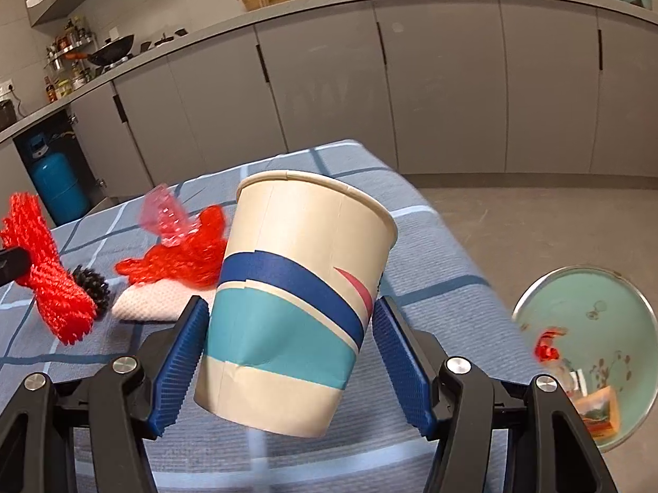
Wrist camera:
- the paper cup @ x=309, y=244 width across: 2.1 inches
